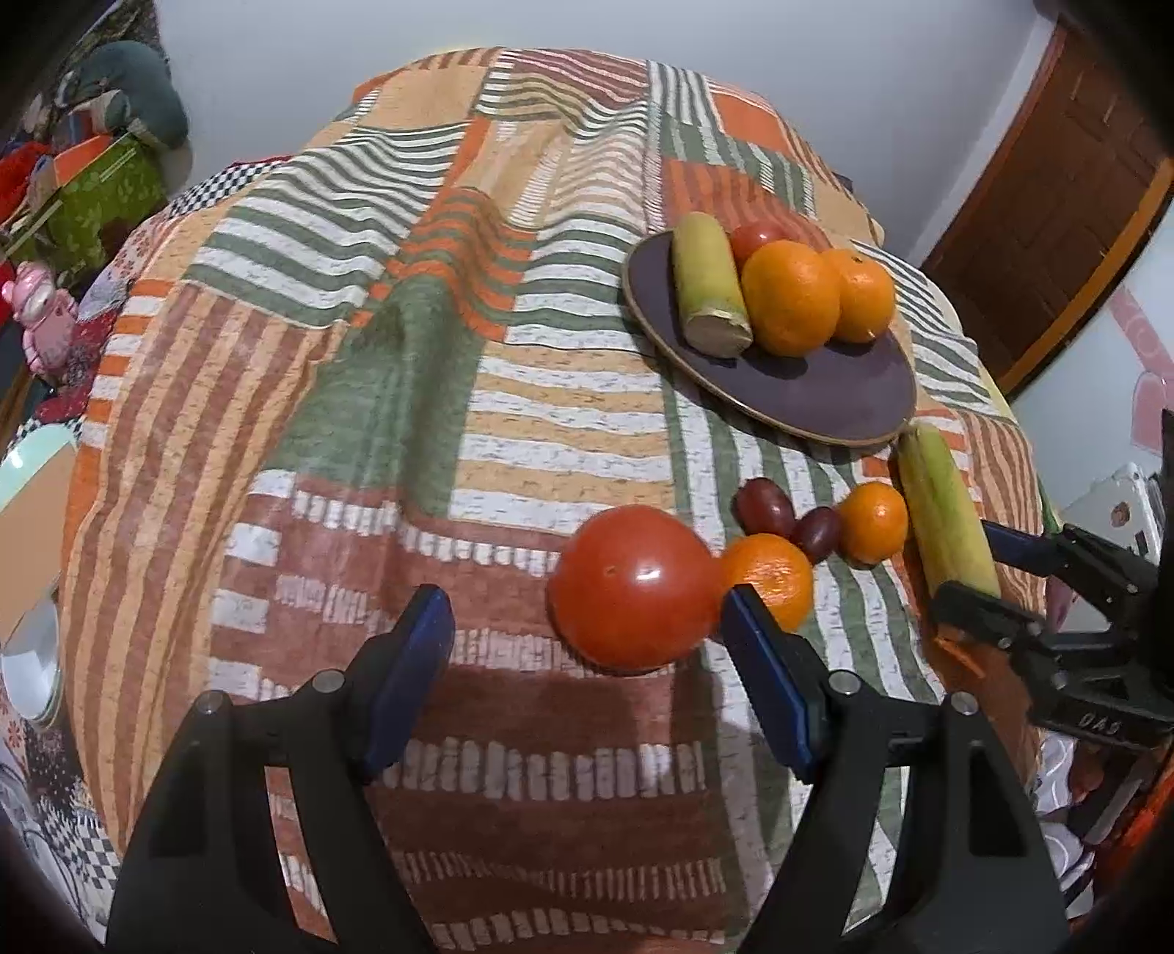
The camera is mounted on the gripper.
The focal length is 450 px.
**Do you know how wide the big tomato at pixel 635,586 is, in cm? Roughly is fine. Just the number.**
5

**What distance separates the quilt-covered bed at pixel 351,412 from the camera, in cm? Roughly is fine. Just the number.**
15

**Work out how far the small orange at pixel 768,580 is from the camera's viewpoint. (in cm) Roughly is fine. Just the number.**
13

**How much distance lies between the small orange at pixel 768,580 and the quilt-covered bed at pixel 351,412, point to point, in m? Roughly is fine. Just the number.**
0.16

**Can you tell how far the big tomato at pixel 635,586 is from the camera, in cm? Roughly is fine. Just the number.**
11

